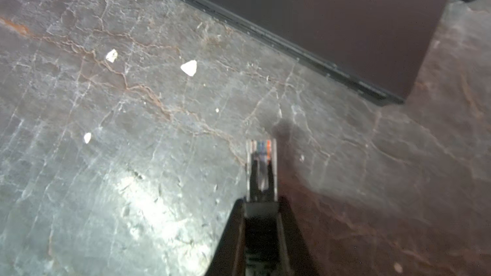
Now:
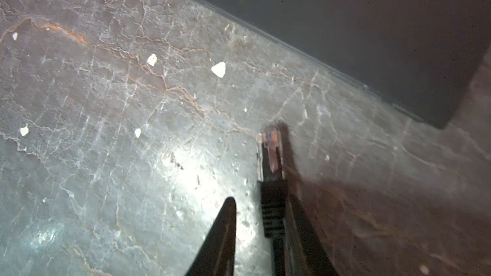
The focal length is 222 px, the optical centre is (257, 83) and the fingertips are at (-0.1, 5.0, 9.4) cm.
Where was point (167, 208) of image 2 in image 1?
[119, 225]
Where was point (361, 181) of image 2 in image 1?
[335, 180]
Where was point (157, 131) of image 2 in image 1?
[112, 135]
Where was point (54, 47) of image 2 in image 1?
out of view
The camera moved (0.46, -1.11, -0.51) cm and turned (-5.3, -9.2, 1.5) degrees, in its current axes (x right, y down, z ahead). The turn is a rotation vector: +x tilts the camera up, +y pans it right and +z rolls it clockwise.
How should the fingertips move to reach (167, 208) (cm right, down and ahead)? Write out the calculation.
Match in image 1: (119, 225)
Lens distortion: small, but non-square pixels can throw off triangulation
Estimated depth ≈ 12.5 cm
Right of the camera ≈ -5.1 cm
Down from the camera ≈ 6.6 cm
Offset = (right, down, depth) − fingertips = (-5.1, 6.6, 12.5) − (-0.1, 5.0, 9.4) = (-5.0, 1.6, 3.1) cm
Would closing now pinch that exact spot? no
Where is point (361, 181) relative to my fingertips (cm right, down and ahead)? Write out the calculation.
Match in image 1: (335, 180)
Lens distortion: small
With the camera's turn undone = (335, 180) rotated by (5.3, 9.2, -1.5) degrees = (376, 160)
Parallax in y = 160 − 181 = -21 px
Pixels from centre = 160 − 83 = 77 px
Depth = (focal length × move down − pixels from centre × move ahead) / parallax = (222 × (-1.11) − 77 × (-0.51)) / (-21) = (-246.42 − (-39.27)) / (-21) = -207.15 / (-21) = 9.9 cm
Right of the camera ≈ 4.6 cm
Down from the camera ≈ 4.1 cm
Offset = (right, down, depth) − fingertips = (4.6, 4.1, 9.9) − (-0.1, 5.0, 9.4) = (4.7, -0.9, 0.5) cm
Would closing now pinch that exact spot? maybe
